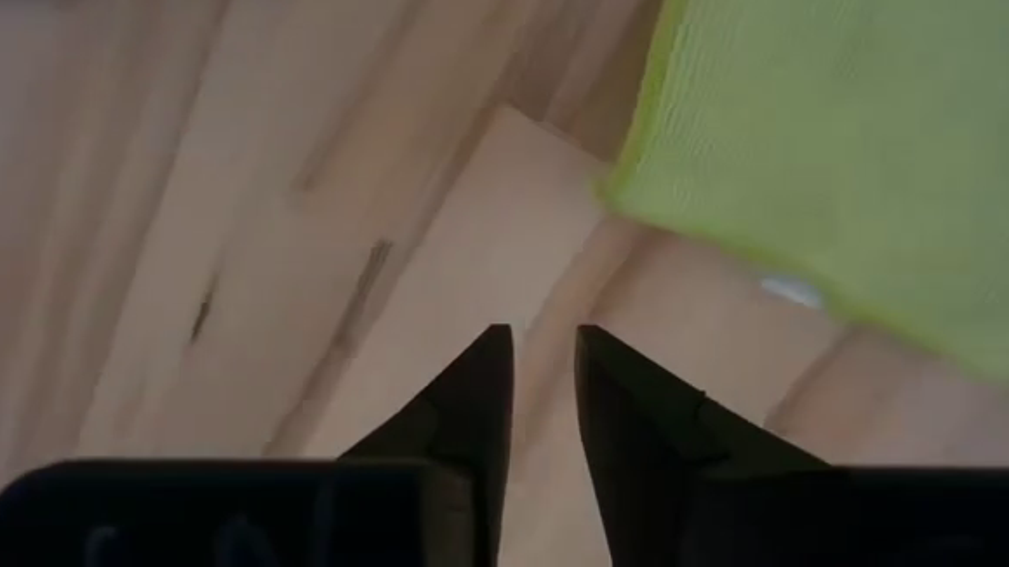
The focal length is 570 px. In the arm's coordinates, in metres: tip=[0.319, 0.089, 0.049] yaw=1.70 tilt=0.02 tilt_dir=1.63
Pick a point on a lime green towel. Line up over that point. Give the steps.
Lime green towel: at (839, 146)
Spot straight below the gripper: (532, 254)
Offset right in the image ≈ 0.085 m
Offset up in the image ≈ 0.031 m
Image right, in the arm's axes = (cos(yaw), sin(yaw)) = (cos(1.70), sin(1.70)) = (-0.129, 0.992)
Image up, in the arm's axes = (-sin(yaw), cos(yaw)) = (-0.992, -0.129)
Move = offset right · image right + offset up · image up = 0.085 · (-0.129, 0.992) + 0.031 · (-0.992, -0.129) = (-0.042, 0.080) m
Goal = tip + move = (0.319, 0.089) + (-0.042, 0.080) = (0.277, 0.169) m
Distance to move = √((-0.042)² + 0.080²) = 0.090 m
Lined up already (within 0.02 m)? 0.090 ≥ 0.02, so no
